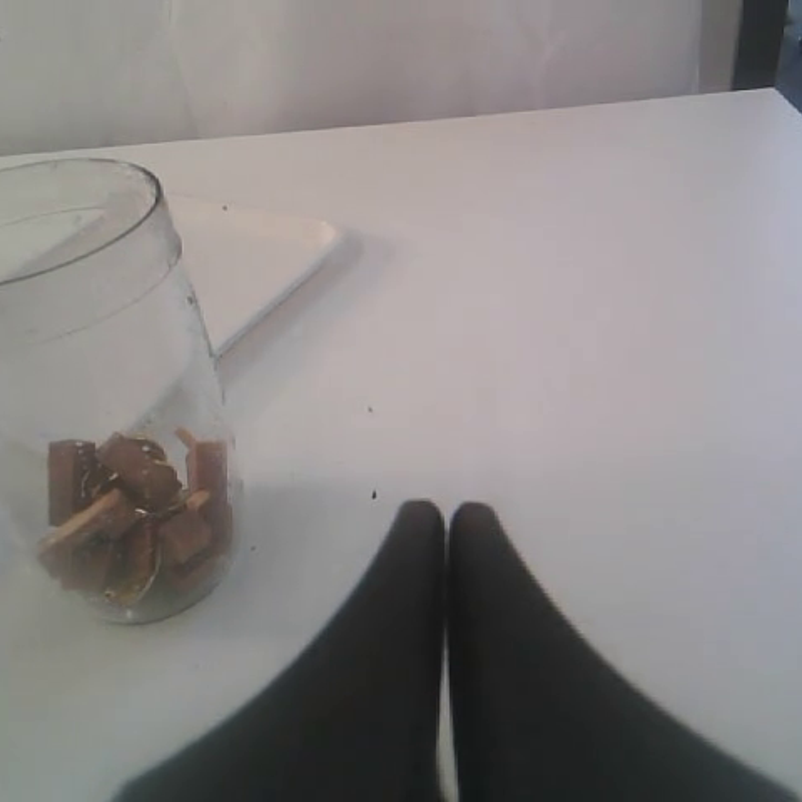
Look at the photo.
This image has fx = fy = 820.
Please tell me the depth of the tray at pixel (263, 253) as seen from the camera.

53.3 cm

What is the depth gap between the gripper fingertips and the measuring cup at pixel (69, 386), along the approach direction only?

11.6 cm

From the wrist camera, does the tray at pixel (263, 253) show up left or right of the gripper?

left

